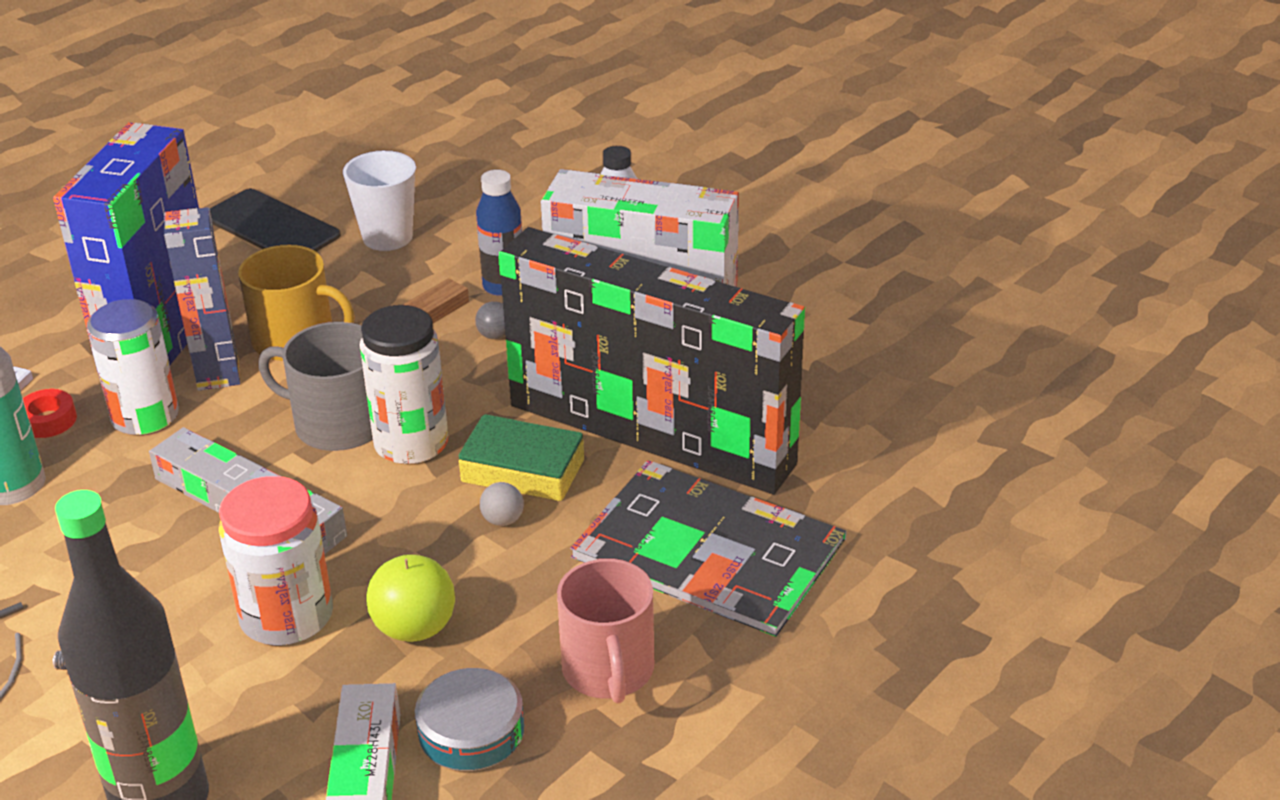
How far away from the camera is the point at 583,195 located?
1.670 metres

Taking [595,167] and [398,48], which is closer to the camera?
[595,167]

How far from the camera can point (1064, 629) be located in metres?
1.508

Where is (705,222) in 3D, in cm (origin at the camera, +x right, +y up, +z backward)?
(6.0, 16.3, -163.0)

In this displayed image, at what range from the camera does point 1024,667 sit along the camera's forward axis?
147.4cm

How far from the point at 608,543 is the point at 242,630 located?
32.7 cm

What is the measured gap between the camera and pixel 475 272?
76.98 inches

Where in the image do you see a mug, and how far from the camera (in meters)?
[606,646], 1.417 meters

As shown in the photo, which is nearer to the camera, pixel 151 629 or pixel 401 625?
pixel 151 629

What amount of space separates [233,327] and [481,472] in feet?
1.274

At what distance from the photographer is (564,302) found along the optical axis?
1.646 metres

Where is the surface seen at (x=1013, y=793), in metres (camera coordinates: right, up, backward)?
(0.288, -0.304, -1.370)

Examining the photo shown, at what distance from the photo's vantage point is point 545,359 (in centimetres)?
170.1

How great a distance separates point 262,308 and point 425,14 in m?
0.812

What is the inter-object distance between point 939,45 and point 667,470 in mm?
962

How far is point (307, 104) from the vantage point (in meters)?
2.268

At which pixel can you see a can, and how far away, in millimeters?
(133,366), 1684 millimeters

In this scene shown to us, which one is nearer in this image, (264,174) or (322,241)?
(322,241)

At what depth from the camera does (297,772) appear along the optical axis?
1.398m
